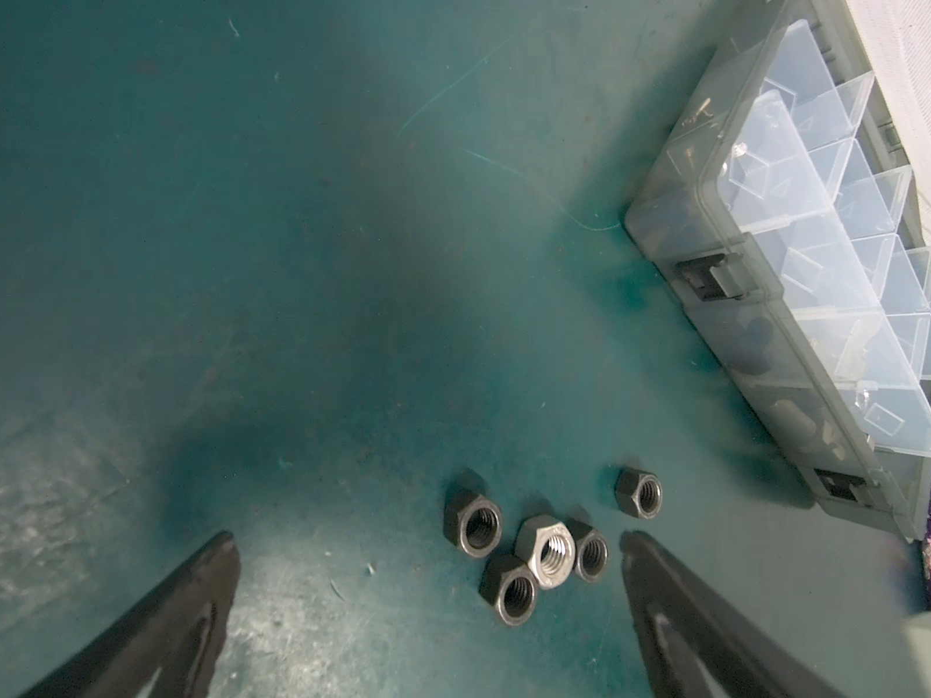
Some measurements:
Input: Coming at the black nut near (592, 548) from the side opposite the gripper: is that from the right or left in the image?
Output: Right.
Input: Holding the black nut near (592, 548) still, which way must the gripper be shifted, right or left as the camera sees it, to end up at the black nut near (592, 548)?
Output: Right.
